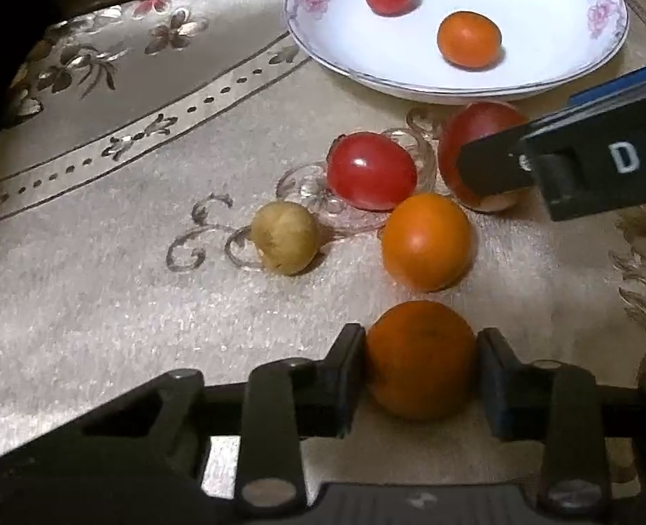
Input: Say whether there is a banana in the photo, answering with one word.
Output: No
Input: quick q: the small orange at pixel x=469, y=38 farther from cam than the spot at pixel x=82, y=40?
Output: no
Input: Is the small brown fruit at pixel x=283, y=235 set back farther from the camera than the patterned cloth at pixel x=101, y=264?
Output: no
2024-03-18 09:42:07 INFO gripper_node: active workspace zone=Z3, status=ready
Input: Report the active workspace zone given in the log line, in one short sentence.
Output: The active workspace zone is Z3.
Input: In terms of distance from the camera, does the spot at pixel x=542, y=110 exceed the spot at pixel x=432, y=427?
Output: yes
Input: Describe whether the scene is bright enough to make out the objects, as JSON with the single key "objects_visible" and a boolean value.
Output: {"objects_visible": true}
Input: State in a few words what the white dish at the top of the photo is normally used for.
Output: Holding or serving food
